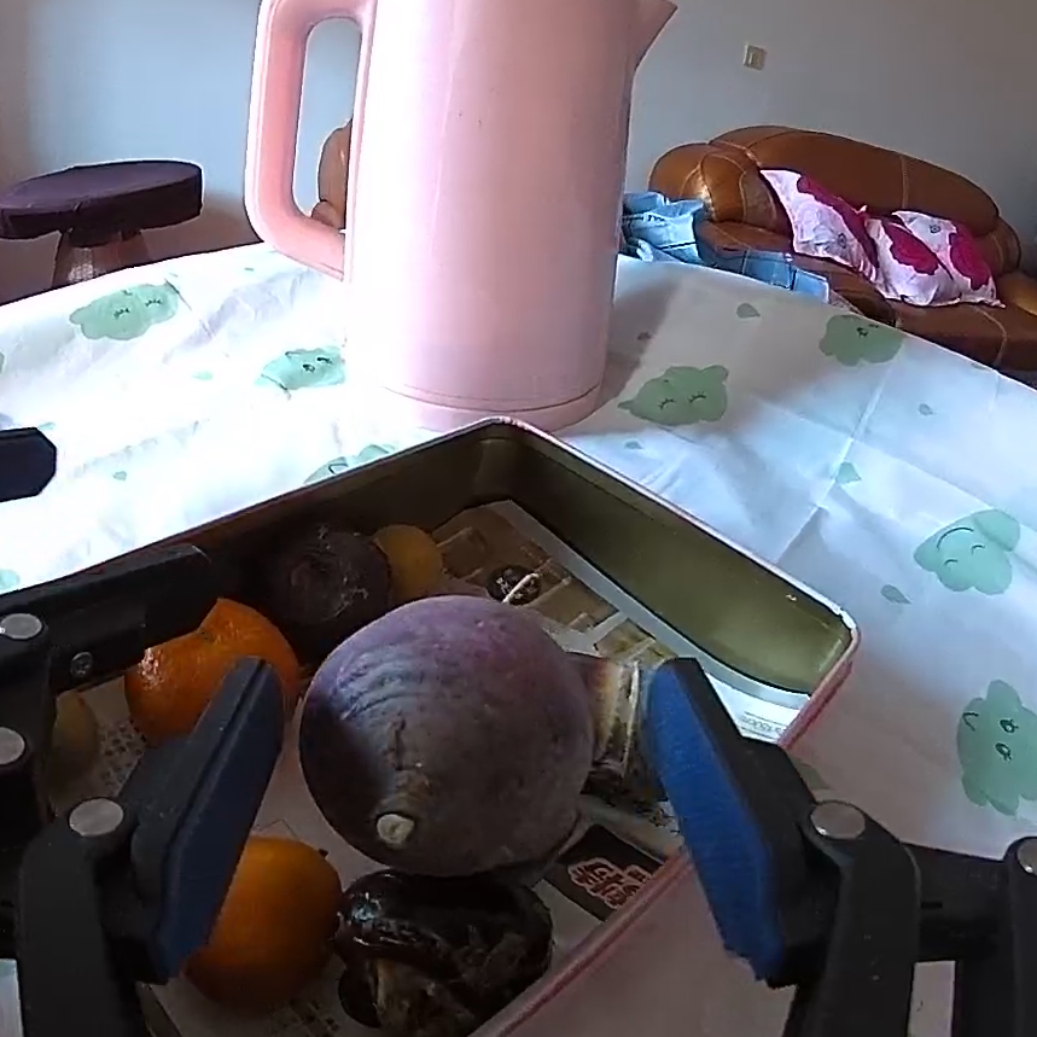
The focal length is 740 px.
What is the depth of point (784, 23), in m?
2.310
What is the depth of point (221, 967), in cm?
11.4
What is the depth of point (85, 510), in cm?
27.0
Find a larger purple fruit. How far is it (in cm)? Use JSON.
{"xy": [449, 723], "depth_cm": 10.2}
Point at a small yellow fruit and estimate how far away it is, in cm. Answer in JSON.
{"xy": [408, 549], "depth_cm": 23.2}
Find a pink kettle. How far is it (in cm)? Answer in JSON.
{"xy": [476, 249], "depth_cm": 31.1}
